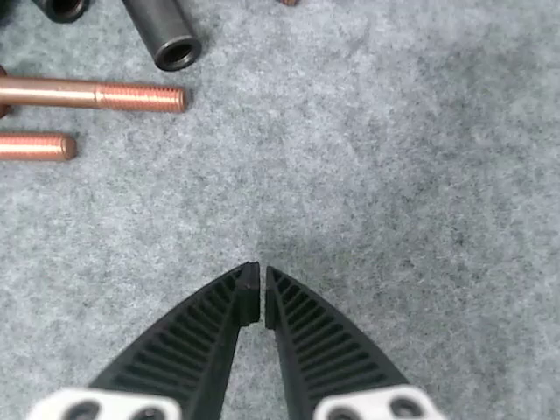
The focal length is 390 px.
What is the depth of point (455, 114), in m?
0.145
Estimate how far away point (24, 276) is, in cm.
13.9
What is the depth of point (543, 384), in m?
0.136
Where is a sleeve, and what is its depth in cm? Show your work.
Pixel: (164, 33)
Opposite edges: (142, 40), (187, 16)
Size in the image = sqrt((187 - 142)^2 + (40 - 16)^2) = 51 px
Real size ≈ 1.8 cm
Distance = focal length * real size / size in the image = 390 * 1.8 / 51 = 13.8 cm
